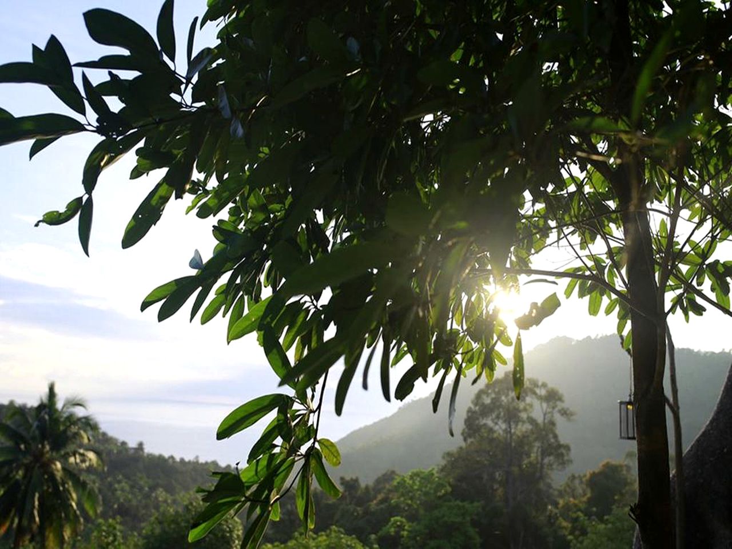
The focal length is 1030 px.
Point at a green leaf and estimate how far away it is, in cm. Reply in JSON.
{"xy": [337, 267], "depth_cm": 123.7}
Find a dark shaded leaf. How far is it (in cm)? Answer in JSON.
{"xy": [119, 32], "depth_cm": 157.3}
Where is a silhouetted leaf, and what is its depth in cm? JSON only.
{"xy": [249, 414], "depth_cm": 180.2}
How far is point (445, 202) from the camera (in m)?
1.286
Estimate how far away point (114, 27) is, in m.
1.570
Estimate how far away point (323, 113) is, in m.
1.790
